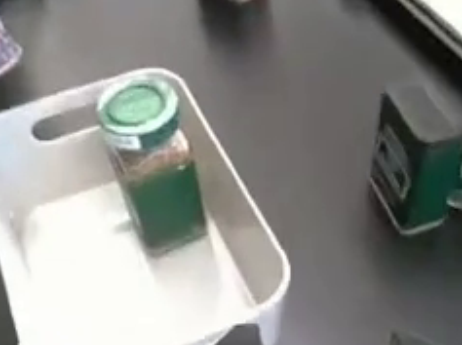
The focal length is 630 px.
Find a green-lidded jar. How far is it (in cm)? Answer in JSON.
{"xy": [139, 104], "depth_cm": 33.6}
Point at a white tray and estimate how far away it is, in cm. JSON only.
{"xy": [123, 312], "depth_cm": 38.3}
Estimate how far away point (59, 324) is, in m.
0.379
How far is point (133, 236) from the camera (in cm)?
41.9
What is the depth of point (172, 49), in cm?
54.9
